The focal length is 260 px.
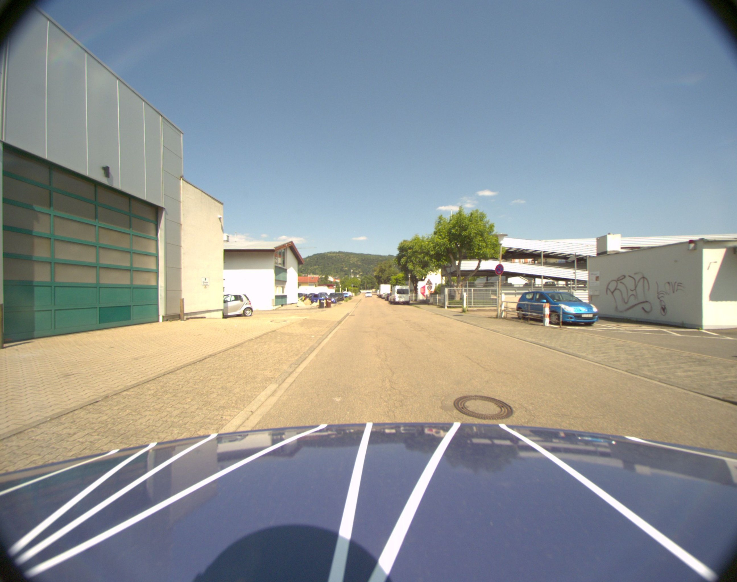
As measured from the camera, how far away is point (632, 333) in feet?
31.6

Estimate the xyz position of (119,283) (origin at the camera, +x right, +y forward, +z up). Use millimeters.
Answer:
(-8789, 9079, 352)

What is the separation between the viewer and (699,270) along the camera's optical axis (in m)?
9.39

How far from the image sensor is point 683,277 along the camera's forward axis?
9964 mm

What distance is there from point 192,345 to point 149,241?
5.83 m

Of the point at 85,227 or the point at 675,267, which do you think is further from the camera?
the point at 675,267

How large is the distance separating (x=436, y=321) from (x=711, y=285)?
1019 centimetres

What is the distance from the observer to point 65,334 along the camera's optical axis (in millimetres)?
7438

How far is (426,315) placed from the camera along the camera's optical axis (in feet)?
62.0

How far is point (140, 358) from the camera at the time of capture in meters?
5.99

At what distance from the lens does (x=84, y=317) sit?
7.96 m

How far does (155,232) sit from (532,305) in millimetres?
16194

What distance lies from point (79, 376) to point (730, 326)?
61.1 ft

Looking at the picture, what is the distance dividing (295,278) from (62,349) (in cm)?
2374

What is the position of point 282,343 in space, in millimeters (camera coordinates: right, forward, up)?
(-2836, 8428, -1599)

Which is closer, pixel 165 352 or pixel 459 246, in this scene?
pixel 165 352

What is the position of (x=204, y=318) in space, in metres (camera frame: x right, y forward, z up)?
(-8.55, 13.33, -1.27)

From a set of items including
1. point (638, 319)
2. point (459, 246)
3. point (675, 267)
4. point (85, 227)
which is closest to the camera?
point (85, 227)

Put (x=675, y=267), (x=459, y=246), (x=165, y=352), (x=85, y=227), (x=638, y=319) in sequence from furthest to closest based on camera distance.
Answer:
(x=459, y=246) > (x=638, y=319) > (x=675, y=267) > (x=85, y=227) > (x=165, y=352)

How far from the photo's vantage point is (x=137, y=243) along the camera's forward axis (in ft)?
32.2

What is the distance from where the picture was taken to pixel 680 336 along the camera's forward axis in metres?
9.06

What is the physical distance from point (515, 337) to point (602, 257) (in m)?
9.21

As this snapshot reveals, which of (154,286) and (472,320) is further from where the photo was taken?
(472,320)
